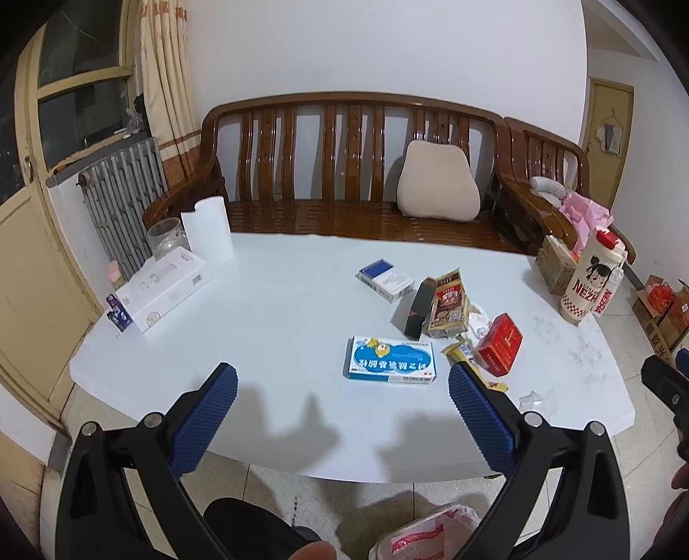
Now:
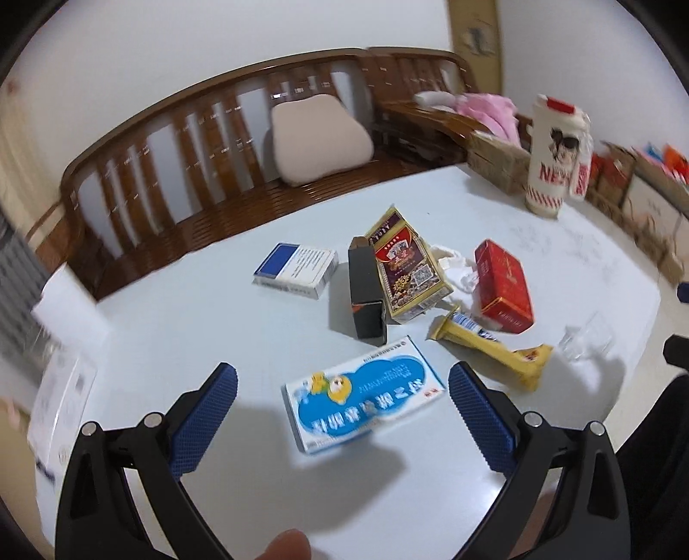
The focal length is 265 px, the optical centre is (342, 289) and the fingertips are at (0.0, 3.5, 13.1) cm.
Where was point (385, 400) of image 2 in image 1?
[403, 366]
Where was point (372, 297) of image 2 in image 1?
[422, 313]
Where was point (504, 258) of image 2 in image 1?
[510, 328]
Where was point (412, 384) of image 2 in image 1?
[420, 364]
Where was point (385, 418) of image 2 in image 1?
[398, 374]
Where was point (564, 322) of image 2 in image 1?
[532, 388]
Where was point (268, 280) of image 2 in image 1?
[366, 278]
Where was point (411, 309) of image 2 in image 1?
[439, 330]
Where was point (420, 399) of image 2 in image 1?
[420, 374]
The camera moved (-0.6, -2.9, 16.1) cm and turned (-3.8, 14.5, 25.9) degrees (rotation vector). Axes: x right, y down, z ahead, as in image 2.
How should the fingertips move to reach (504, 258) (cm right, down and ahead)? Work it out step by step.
Same point in image 1: (510, 328)
Lens distortion: too large to triangulate
Estimated depth ≈ 23.4 cm
Right of the camera ≈ 16.7 cm
Down from the camera ≈ -3.3 cm
From the fingertips = (right, down, depth) − fingertips = (16.7, -3.3, 23.4) − (0.0, 3.5, 13.1) = (16.7, -6.8, 10.3) cm
Between the fingers? no
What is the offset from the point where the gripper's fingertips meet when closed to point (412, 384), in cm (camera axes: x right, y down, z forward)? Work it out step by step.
Same point in image 1: (420, 364)
Lens distortion: small
With the camera's turn undone = (420, 364) rotated by (3.8, -14.5, -25.9) degrees = (372, 318)
Shift in y = 318 − 384 = -66 px
Pixels from centre = 318 − 289 = 29 px
Depth = (focal length × move down − pixels from centre × move ahead) ÷ shift = (265 × (-2.9) − 29 × 16.1) ÷ (-66) = (-768.5 − 466.9) ÷ (-66) = -1235.4 ÷ (-66) = 18.7 cm
Right of the camera ≈ 5.3 cm
Down from the camera ≈ 7.2 cm
From the fingertips = (right, down, depth) − fingertips = (5.3, 7.2, 18.7) − (0.0, 3.5, 13.1) = (5.3, 3.7, 5.6) cm
Between the fingers? no
